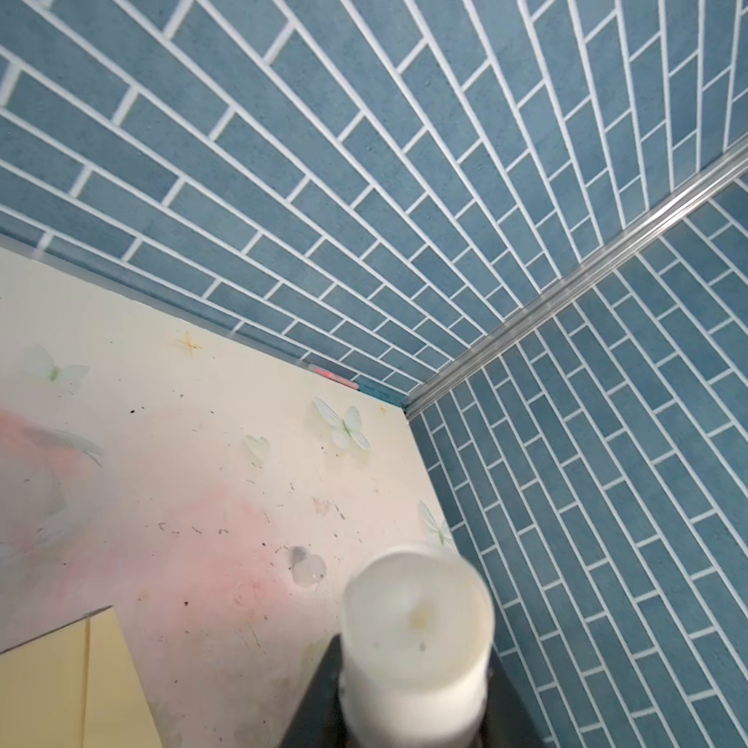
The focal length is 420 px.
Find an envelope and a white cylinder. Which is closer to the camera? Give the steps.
Envelope: at (58, 694), depth ≈ 25.2 cm
White cylinder: at (416, 611), depth ≈ 6.5 cm
Compare the depths: 6.5 < 25.2
Answer: white cylinder
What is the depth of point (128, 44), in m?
0.32
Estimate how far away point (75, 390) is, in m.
0.36
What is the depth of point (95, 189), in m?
0.39
